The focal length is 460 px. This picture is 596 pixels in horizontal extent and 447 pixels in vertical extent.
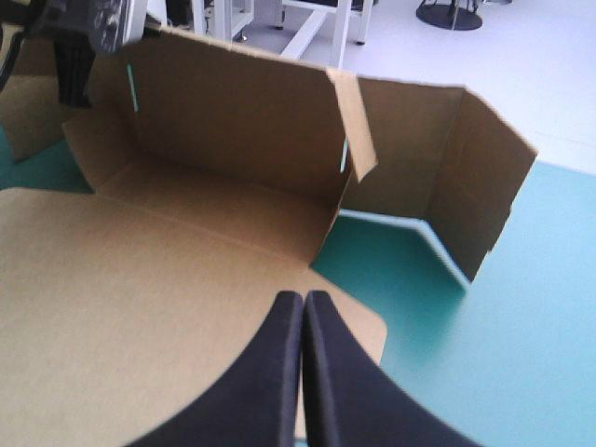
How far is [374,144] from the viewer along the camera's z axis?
487 mm

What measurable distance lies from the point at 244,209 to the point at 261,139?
95 millimetres

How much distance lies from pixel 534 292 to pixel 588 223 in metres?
0.173

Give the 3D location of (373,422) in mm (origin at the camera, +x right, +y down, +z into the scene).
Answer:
(11, 31, 65)

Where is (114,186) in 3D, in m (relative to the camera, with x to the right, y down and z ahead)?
(-0.222, -0.018, 0.561)

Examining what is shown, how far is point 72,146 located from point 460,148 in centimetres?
40.9

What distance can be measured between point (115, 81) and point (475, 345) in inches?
18.44

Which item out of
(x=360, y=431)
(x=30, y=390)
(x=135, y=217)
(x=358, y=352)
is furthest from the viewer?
(x=135, y=217)

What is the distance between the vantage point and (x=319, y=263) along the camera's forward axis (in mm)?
510

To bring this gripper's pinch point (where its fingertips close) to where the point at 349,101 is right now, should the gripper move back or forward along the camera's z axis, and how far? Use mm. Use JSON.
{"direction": "forward", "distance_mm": 279}

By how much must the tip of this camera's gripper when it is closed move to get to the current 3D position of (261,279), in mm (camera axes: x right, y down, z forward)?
(-39, 49, 357)

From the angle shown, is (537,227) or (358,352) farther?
(537,227)

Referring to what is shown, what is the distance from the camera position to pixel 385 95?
0.446 m

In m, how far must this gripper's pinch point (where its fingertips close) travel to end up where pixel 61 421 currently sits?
0.326

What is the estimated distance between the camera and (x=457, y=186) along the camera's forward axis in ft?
1.540

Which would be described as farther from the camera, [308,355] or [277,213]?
[277,213]

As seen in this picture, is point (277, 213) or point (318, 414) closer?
point (318, 414)

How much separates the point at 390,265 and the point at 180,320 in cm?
23.5

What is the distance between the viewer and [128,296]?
0.448 metres

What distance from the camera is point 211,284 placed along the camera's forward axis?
469mm

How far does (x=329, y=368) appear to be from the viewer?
0.268ft

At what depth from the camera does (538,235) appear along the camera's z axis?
584 mm

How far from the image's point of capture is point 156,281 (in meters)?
0.465

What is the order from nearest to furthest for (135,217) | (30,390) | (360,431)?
(360,431)
(30,390)
(135,217)

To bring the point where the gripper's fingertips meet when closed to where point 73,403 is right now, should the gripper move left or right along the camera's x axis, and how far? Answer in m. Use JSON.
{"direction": "left", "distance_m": 0.178}

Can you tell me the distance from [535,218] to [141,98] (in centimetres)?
51.5

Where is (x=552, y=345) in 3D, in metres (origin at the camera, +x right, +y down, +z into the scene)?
(0.255, 0.143, 0.463)
